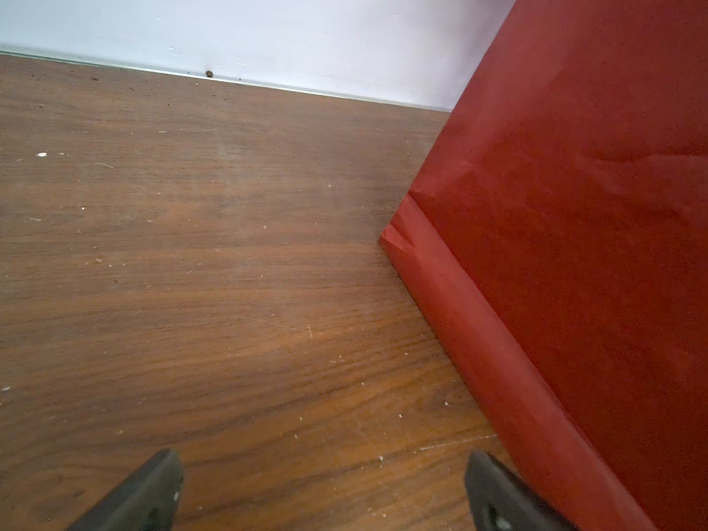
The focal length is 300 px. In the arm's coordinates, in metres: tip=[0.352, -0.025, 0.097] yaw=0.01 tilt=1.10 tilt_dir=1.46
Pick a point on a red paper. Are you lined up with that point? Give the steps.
Red paper: at (562, 238)
Going straight down, the gripper lands at: (285, 474)
Error right in the image ≈ 0.111 m
Error up in the image ≈ 0.082 m
Image right, in the arm's axes = (cos(yaw), sin(yaw)) = (cos(0.01), sin(0.01)) = (1.000, 0.010)
Image up, in the arm's axes = (-sin(yaw), cos(yaw)) = (-0.010, 1.000)
Move = error right · image right + error up · image up = 0.111 · (1.000, 0.010) + 0.082 · (-0.010, 1.000) = (0.110, 0.083) m
Goal = tip + move = (0.352, -0.025) + (0.110, 0.083) = (0.462, 0.058) m
Length of the move = √(0.110² + 0.083²) = 0.138 m
Lined up (within 0.02 m)? 0.138 ≥ 0.02, so no
